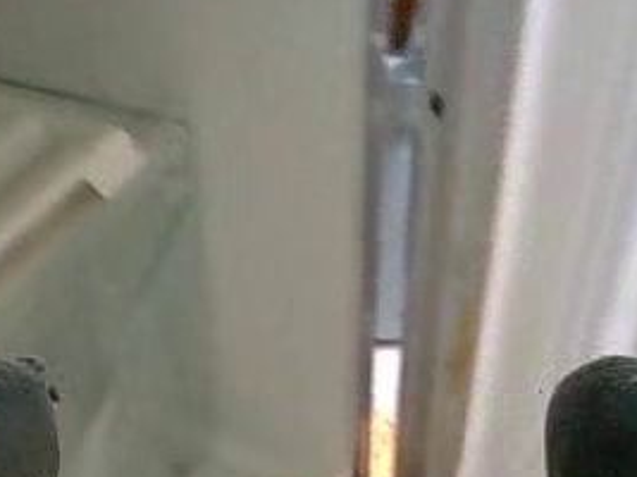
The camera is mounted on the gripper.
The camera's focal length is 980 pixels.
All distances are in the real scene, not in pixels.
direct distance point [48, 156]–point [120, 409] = 5.5 in
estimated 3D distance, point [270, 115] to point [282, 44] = 1.4 in
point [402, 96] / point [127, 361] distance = 6.8 in
